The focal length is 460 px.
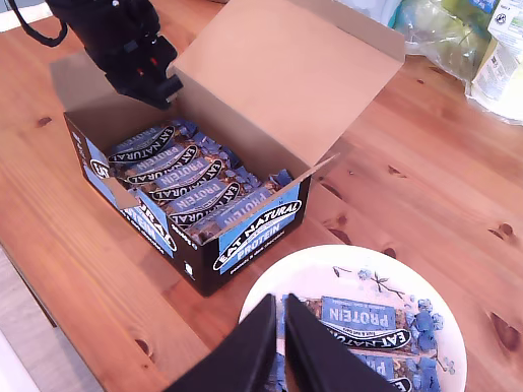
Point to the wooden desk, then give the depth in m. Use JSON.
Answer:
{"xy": [429, 210], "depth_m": 0.539}

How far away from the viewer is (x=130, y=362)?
0.40m

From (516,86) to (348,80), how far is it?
29.5 cm

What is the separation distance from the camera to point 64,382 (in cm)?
111.2

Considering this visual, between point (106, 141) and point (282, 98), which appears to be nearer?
point (282, 98)

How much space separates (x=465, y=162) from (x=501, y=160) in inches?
1.96

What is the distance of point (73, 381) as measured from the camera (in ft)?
3.66

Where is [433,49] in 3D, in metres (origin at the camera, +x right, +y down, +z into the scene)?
(0.269, -0.226, 0.720)

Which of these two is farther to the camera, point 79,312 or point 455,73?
point 455,73

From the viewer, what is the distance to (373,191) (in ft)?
1.82

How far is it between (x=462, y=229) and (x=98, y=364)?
0.41m

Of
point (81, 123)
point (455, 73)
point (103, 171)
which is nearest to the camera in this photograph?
point (103, 171)

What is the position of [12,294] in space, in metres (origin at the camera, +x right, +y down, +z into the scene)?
(-0.673, 0.266, 1.260)

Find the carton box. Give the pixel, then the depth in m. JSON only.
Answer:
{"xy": [200, 160], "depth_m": 0.547}

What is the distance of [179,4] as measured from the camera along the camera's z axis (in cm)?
85.2

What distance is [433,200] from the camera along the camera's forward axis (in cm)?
55.0

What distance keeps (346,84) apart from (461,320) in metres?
0.26

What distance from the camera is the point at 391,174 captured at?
1.900ft

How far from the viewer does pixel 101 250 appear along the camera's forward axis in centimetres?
48.0
